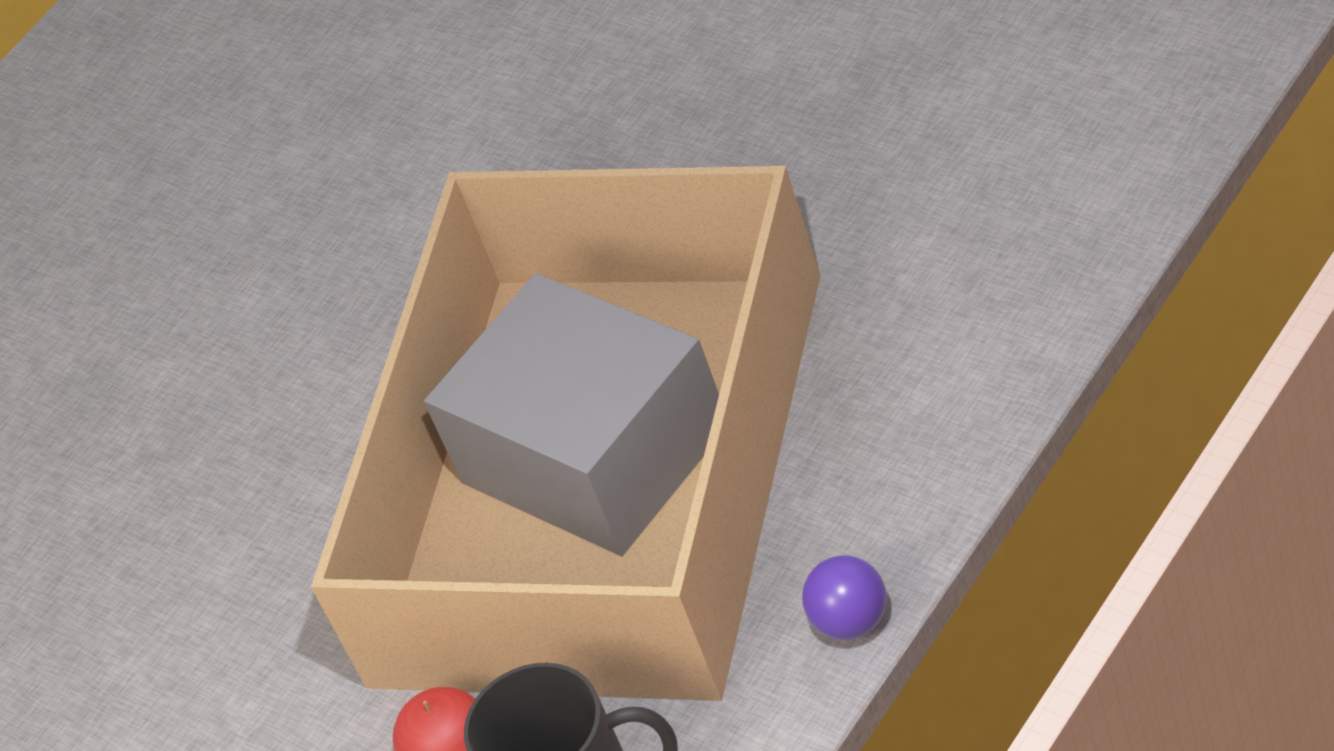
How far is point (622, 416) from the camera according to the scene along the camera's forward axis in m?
2.23

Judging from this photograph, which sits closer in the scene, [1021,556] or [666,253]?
[666,253]

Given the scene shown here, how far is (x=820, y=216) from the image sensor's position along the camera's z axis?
8.010ft

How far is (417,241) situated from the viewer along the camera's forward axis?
99.67 inches

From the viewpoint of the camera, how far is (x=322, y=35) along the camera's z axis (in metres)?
2.72

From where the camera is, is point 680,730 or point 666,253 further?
point 666,253

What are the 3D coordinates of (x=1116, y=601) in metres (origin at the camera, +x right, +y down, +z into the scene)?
(0.248, 0.125, 1.785)

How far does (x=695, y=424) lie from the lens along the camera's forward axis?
2288mm

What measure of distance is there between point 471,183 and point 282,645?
14.56 inches

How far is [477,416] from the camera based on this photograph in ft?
7.41

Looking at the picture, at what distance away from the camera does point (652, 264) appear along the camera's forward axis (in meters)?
2.42

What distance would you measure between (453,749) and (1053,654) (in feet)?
3.80

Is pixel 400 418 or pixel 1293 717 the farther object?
pixel 400 418

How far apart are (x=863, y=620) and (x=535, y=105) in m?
0.64

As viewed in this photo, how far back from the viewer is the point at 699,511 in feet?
6.97

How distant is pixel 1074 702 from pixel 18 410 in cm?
106.9

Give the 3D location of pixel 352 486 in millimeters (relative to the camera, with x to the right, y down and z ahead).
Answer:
(-216, 76, 2216)
